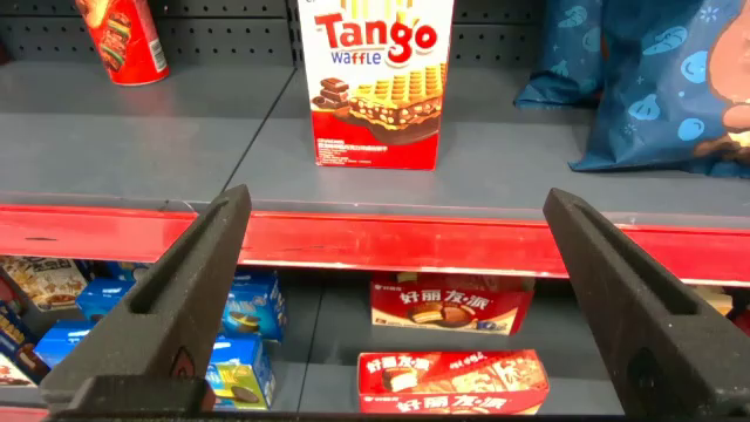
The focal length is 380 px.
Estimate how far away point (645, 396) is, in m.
0.078
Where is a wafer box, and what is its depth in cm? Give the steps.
Pixel: (377, 79)
Endpoints: (307, 84), (444, 84)
Apparent size = 444 − 307 = 137 px
True size ≈ 9.7 cm
Depth = focal length × true size / apparent size = 380 × 9.7 / 137 = 26.9 cm
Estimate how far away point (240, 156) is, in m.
0.345
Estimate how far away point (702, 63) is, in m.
0.253
